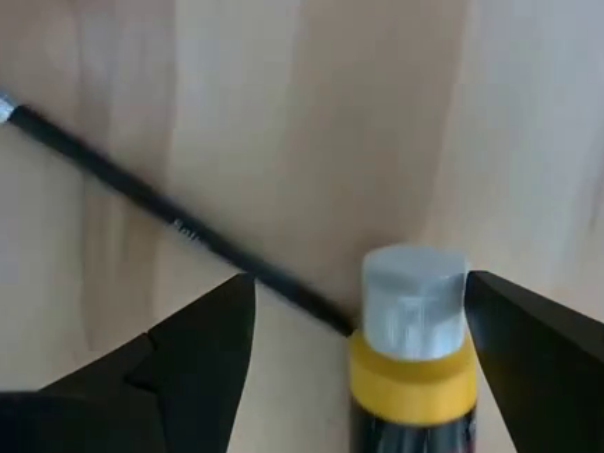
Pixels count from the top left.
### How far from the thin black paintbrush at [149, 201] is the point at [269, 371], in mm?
Straight line: 63 millimetres.

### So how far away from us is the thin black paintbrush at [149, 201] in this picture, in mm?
I'd say 124 millimetres.

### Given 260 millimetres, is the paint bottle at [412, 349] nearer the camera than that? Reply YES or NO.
YES.

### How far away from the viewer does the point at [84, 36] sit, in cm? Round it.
Roughly 11 centimetres from the viewpoint.

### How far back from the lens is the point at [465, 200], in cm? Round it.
That's 13 centimetres.

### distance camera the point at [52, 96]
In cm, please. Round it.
About 12 centimetres.

